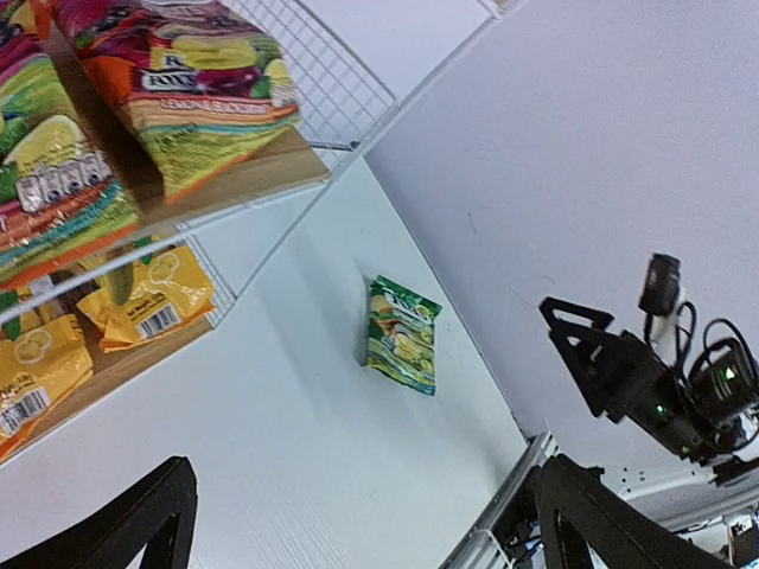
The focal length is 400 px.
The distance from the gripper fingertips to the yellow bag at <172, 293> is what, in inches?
About 12.3 inches straight-line.
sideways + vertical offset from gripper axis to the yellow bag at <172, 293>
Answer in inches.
Move 7.1 inches to the left and 2.9 inches down.
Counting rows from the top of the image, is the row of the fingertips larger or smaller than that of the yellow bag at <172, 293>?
The row number is larger for the fingertips.
